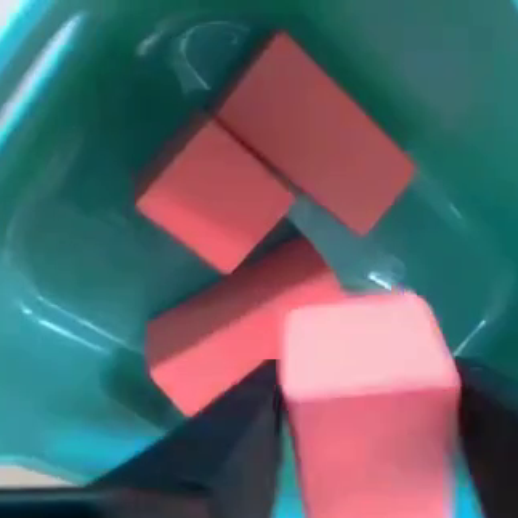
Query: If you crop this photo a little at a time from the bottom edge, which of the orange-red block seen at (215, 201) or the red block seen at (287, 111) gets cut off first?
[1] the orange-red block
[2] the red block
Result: 1
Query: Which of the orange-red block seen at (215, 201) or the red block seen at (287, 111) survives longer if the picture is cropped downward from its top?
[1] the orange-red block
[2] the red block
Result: 1
